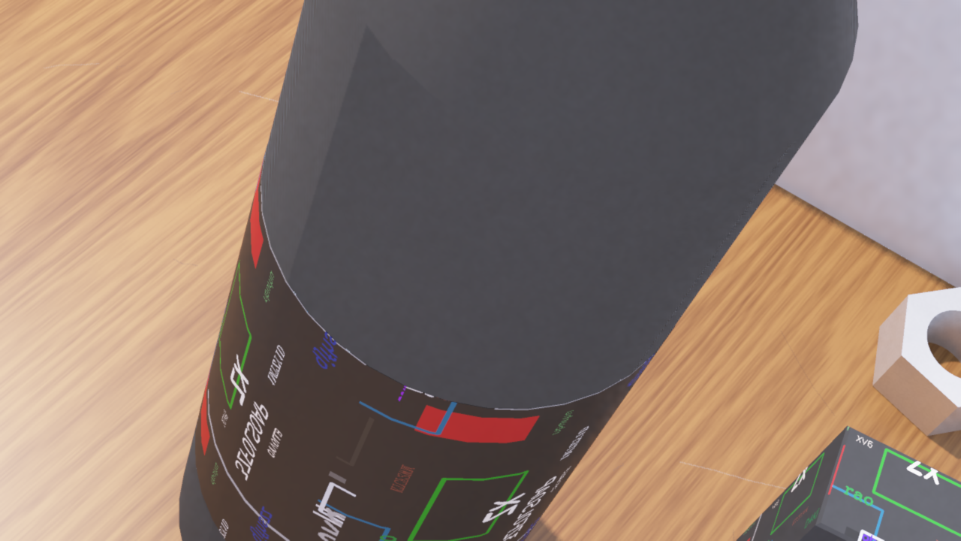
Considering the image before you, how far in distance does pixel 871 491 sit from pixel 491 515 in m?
0.105

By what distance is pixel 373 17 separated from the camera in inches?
10.21

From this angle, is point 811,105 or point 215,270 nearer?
point 811,105

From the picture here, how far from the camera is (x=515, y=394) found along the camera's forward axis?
0.317 metres

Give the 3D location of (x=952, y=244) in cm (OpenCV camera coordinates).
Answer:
(14.9, -0.8, 55.2)

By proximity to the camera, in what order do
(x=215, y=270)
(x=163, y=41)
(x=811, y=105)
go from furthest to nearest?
(x=163, y=41) > (x=215, y=270) > (x=811, y=105)

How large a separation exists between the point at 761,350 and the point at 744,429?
29mm

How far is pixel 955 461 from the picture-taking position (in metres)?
0.531

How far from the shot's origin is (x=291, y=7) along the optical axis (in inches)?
21.92

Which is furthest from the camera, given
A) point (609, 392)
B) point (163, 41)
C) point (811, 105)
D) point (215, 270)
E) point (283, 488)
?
point (163, 41)

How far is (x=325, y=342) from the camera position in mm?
323

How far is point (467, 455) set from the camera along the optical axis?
1.111 ft

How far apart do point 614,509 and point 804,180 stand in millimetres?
136

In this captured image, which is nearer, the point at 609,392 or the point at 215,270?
the point at 609,392

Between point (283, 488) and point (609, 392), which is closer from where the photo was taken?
point (609, 392)

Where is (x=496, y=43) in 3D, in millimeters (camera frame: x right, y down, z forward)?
(2, -32, 250)

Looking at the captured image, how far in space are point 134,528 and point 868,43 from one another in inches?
9.79

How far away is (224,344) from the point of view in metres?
0.380

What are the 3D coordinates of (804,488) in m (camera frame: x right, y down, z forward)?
(0.082, 0.055, 0.442)

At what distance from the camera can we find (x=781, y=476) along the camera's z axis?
513mm

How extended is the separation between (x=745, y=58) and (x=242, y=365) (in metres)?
0.150

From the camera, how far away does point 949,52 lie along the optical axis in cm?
49.7

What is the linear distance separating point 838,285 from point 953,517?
142 mm
